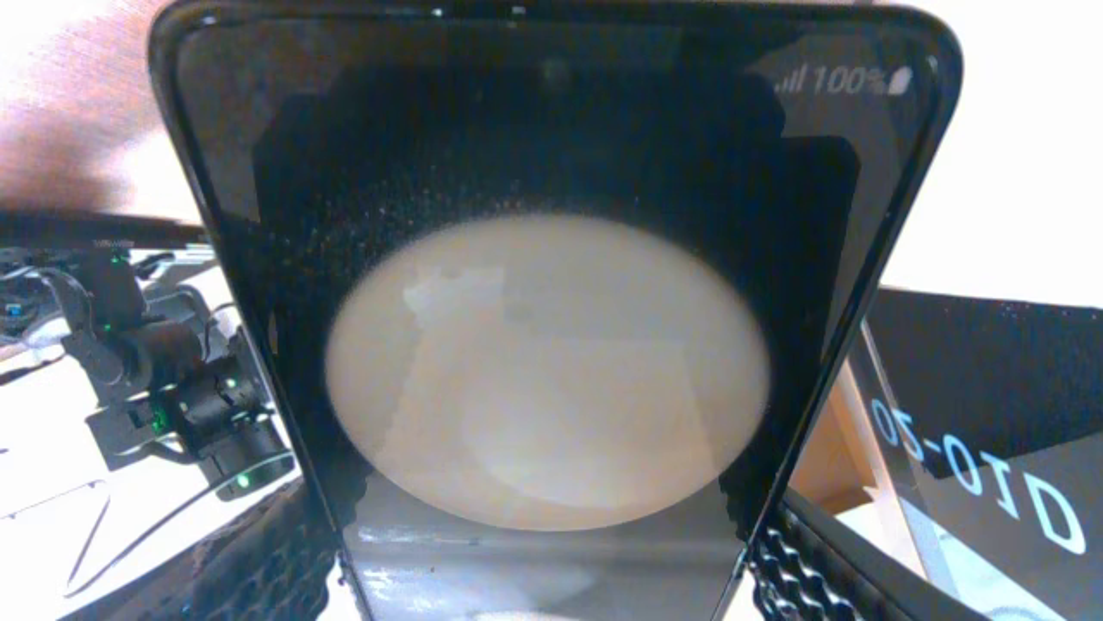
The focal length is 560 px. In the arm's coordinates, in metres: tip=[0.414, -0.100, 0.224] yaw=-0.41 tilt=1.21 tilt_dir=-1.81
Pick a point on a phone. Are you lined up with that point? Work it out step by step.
Phone: pixel (557, 200)
Going straight down, the gripper lands at: (546, 509)
Error right in the image ~ 0.021 m
Error up in the image ~ 0.033 m
Image right, in the arm's axes = (cos(yaw), sin(yaw)) = (cos(-0.41), sin(-0.41)) = (0.917, -0.399)
Image up, in the arm's axes = (-sin(yaw), cos(yaw)) = (0.399, 0.917)
Move = error right * image right + error up * image up = 0.021 * (0.917, -0.399) + 0.033 * (0.399, 0.917) = (0.032, 0.022) m
New position = tip + move = (0.414, -0.100) + (0.032, 0.022) = (0.446, -0.078) m
Distance to move = sqrt(0.032**2 + 0.022**2) = 0.039 m
Lined up (within 0.02 m)? 0.039 >= 0.02, so no
